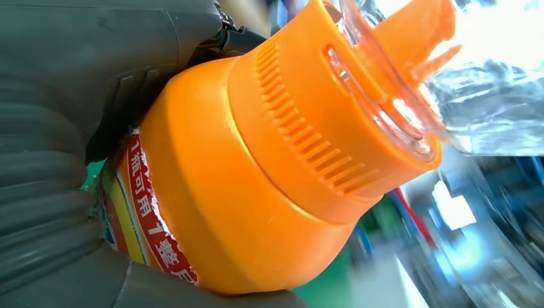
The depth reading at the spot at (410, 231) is 2.9 metres.
